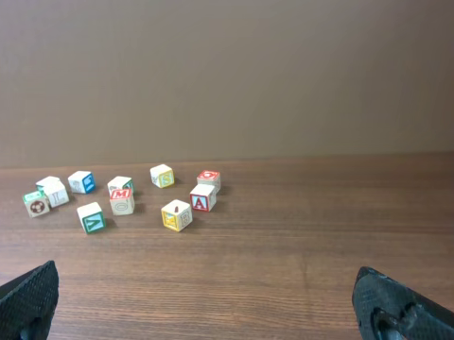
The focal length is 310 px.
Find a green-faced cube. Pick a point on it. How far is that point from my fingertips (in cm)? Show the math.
Where the fingertips would meet: at (205, 281), depth ≈ 9.5 cm
Green-faced cube: at (90, 212), depth ≈ 43.3 cm
Forward = object depth - fingertip depth = 43.3 - 9.5 = 33.8 cm
Right of the fingertips ≈ -16.4 cm
Down from the fingertips ≈ 2.6 cm
Distance = √(forward² + right² + down²) = √(33.8² + (-16.4)² + 2.6²) = 37.7 cm
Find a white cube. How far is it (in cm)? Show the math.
Pixel: (121, 196)
Edge pixels: (122, 189), (122, 214)
Apparent size = 214 - 189 = 25 px
Physical size ≈ 3.9 cm
Distance = focal length · physical size / apparent size = 310 · 3.9 / 25 = 48.4 cm
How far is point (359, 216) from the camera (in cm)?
42.0
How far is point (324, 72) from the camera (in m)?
0.543
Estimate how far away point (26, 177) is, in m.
0.638
